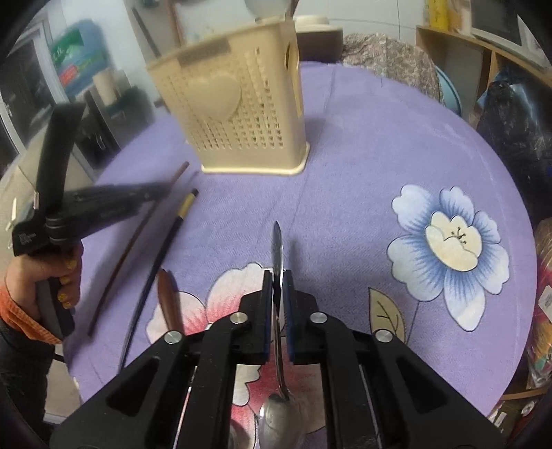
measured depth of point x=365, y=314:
128 millimeters
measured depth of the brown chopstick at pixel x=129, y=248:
207 millimeters
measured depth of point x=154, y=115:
867 millimeters
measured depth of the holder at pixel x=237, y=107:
167 millimeters
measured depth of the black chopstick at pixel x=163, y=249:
193 millimeters
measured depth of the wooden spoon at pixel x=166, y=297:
153 millimeters
